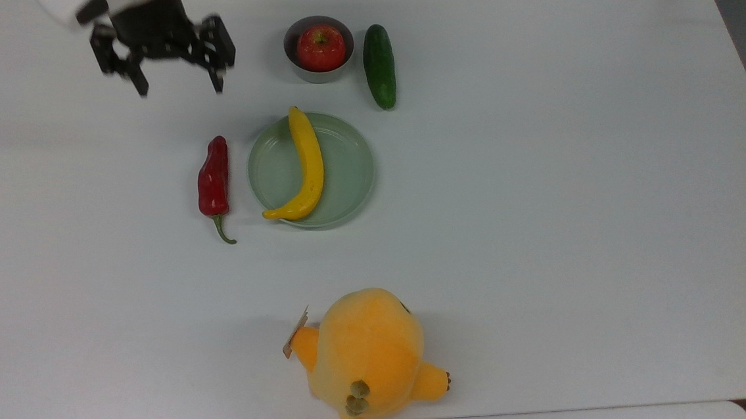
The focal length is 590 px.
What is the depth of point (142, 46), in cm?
62.7
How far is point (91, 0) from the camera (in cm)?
51.7
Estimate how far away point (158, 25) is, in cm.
58.5
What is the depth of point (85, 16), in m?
0.52
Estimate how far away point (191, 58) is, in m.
0.65
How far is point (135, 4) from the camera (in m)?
0.56
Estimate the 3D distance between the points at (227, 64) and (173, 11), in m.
0.09
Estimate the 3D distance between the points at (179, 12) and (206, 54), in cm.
8.0
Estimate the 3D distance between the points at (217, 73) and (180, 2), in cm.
10.1
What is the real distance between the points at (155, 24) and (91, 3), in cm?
7.3
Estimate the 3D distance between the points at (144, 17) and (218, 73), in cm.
12.7
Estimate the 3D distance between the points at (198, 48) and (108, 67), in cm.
10.5
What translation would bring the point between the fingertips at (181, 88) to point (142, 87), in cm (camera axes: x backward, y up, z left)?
0.8, 0.0, 4.5
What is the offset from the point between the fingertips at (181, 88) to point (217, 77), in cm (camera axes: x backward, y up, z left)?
2.8, 0.9, -4.8
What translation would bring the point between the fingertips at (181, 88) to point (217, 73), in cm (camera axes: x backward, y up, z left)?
3.4, 1.3, -5.0
